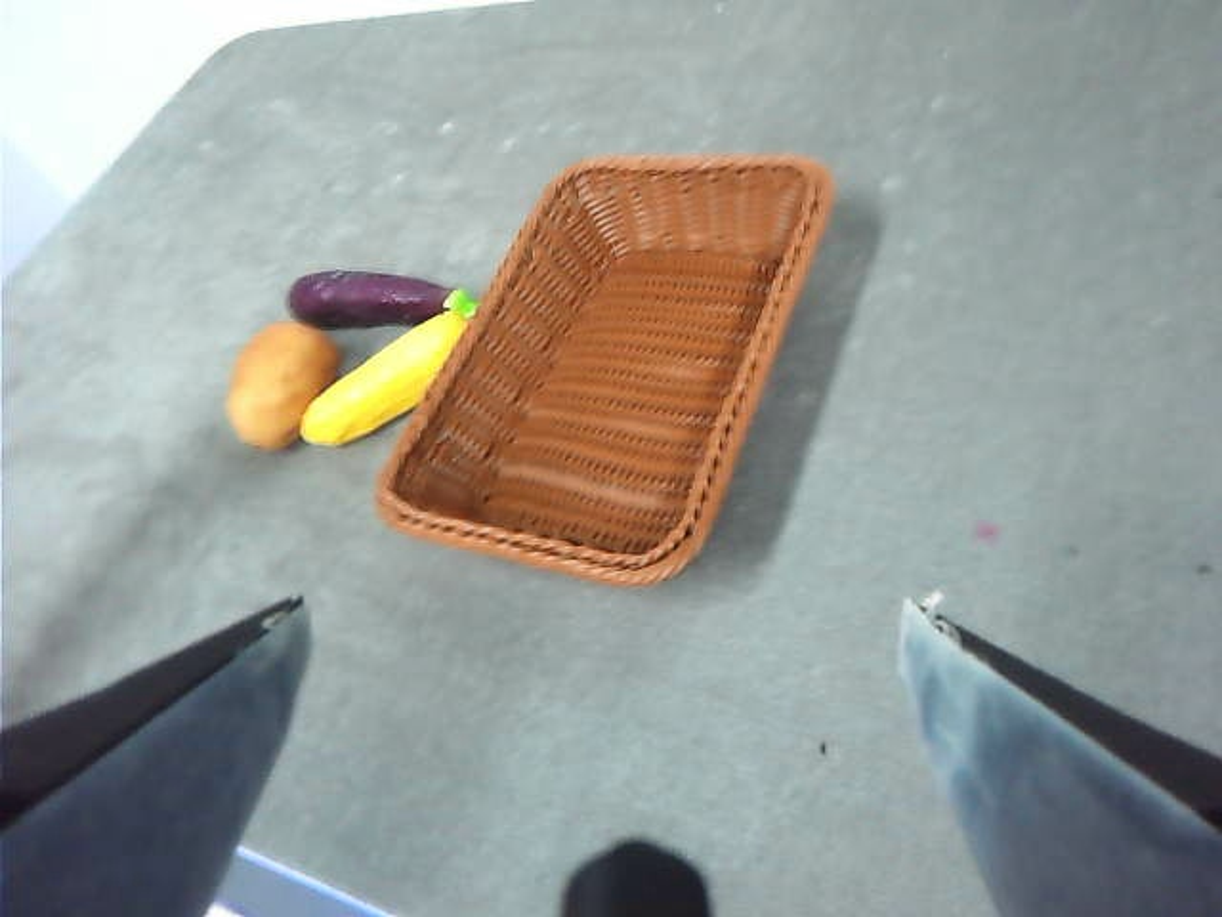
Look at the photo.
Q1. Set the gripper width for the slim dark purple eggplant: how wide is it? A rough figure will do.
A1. Approx. 4 cm.

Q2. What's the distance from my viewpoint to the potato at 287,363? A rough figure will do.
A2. Approx. 57 cm.

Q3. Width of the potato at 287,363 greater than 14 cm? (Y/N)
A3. N.

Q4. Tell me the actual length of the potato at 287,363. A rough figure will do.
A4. Approx. 9 cm.

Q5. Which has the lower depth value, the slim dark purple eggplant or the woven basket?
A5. The woven basket.

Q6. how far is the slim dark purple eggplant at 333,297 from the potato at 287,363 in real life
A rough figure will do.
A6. Approx. 8 cm.

